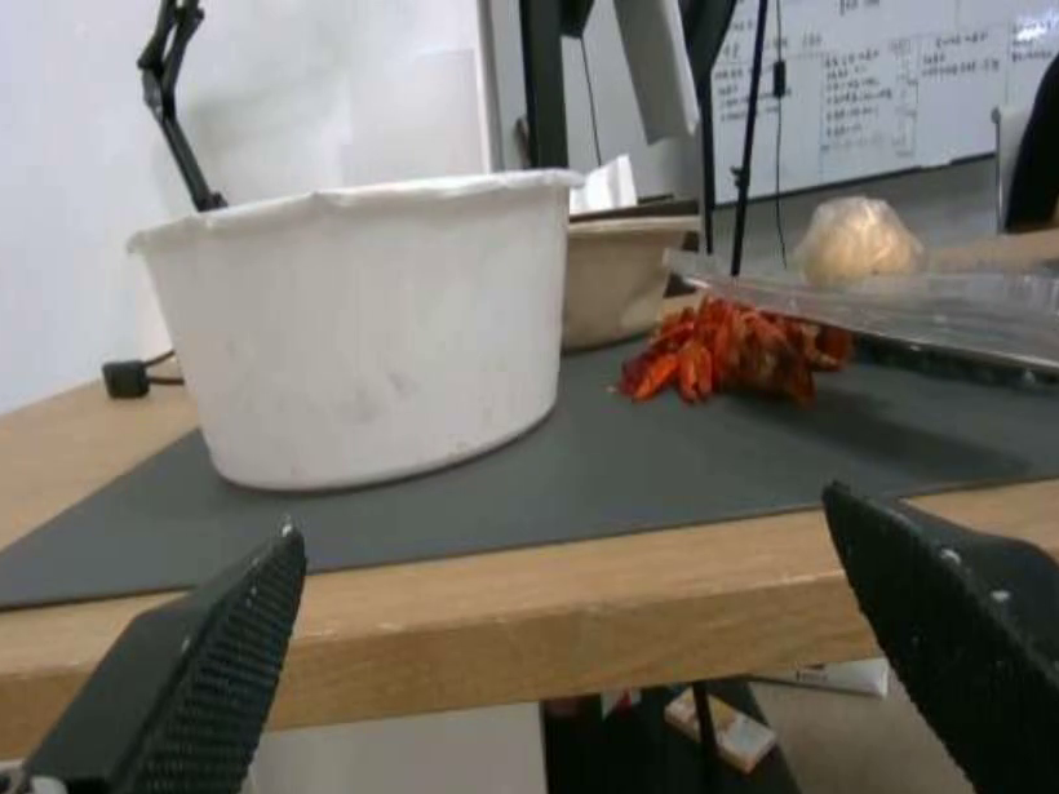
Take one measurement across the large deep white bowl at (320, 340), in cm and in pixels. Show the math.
Actual span ≈ 18.3 cm
Endpoints: (182, 365), (562, 298)
Apparent span = √((562 - 182)² + (365 - 298)²) = 386 px
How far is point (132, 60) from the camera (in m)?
0.783
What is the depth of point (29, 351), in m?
0.866
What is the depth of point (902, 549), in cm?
9.4
